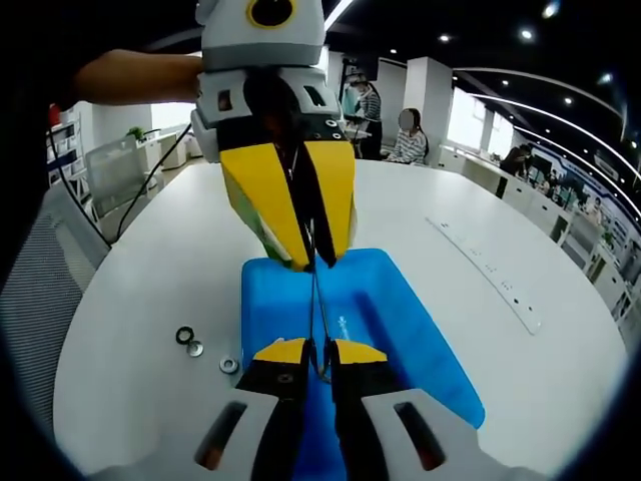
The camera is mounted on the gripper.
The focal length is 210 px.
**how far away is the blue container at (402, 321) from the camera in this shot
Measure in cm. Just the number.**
14.8

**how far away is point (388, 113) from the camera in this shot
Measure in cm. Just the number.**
359.0

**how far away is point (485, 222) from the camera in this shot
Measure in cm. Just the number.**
40.3

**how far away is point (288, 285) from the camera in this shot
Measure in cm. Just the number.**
17.6

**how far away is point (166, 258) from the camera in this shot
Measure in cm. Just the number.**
22.4

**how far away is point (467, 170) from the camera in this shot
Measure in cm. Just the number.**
229.2

